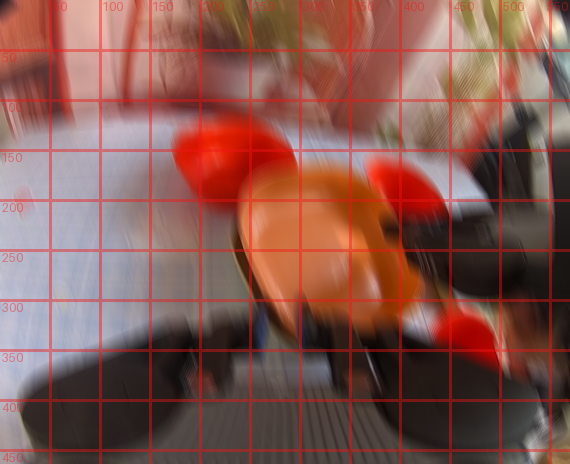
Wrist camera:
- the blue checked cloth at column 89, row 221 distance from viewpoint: 21.0 centimetres.
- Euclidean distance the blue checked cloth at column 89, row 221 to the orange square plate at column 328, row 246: 22.3 centimetres.
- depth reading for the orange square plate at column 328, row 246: 20.5 centimetres.
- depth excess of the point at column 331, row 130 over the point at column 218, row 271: 33.0 centimetres.
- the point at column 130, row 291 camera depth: 18.7 centimetres.
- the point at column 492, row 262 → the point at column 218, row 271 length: 19.7 centimetres.
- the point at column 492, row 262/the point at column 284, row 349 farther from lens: The point at column 284, row 349.
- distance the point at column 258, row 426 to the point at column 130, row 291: 18.2 centimetres.
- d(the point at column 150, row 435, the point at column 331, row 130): 60.1 centimetres.
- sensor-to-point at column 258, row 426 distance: 4.6 centimetres.
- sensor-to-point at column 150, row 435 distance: 3.8 centimetres.
